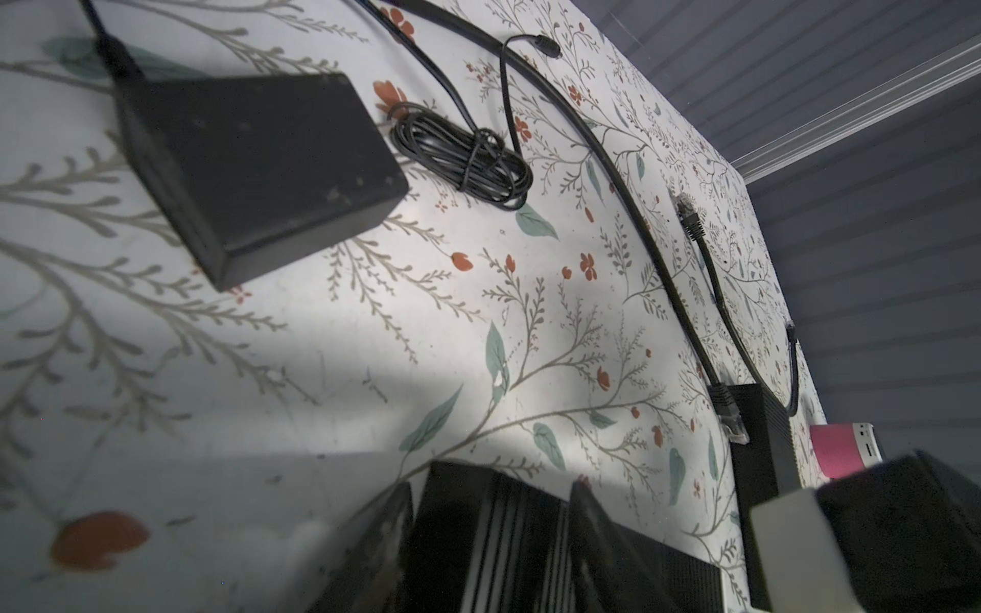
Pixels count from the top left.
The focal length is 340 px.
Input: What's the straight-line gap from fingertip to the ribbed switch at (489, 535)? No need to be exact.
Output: 1 centimetre
